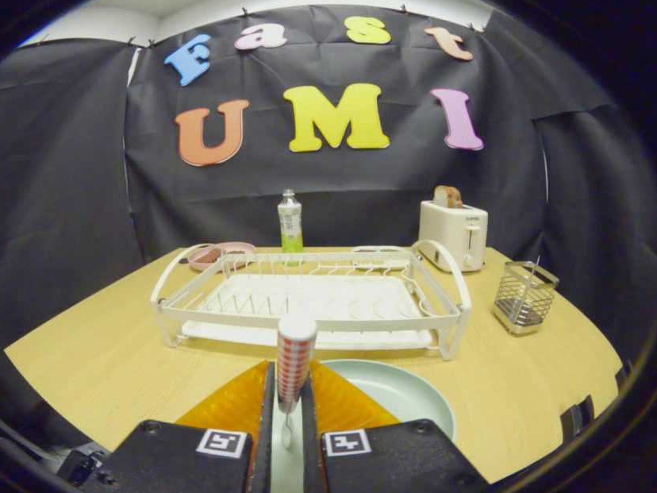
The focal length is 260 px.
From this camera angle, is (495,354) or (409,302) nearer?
(495,354)

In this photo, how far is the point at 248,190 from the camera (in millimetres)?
873

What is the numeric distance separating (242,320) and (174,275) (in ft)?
1.508

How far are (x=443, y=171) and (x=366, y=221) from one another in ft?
1.234

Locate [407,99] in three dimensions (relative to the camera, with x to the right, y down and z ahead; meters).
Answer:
(0.323, -0.638, 0.778)

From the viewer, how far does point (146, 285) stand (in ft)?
1.810

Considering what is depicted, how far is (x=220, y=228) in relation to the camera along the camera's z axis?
2.965ft

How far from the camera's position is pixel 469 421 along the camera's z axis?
0.171 metres

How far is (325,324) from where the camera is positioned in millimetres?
272

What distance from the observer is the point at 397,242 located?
91.0cm

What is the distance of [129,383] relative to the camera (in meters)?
0.204

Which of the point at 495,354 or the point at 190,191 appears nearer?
the point at 495,354

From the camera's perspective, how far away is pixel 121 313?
37.9cm

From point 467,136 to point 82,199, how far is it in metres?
1.487

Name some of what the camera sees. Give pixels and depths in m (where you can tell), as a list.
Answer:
- wooden table [117,359]: 0.243 m
- pale plate [402,395]: 0.226 m
- white dish rack [310,298]: 0.470 m
- spoon [293,359]

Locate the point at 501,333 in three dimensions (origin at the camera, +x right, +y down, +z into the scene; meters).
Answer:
(0.312, 0.162, 0.342)

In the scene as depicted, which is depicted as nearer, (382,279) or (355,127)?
(382,279)

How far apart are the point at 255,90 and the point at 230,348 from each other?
0.985 metres
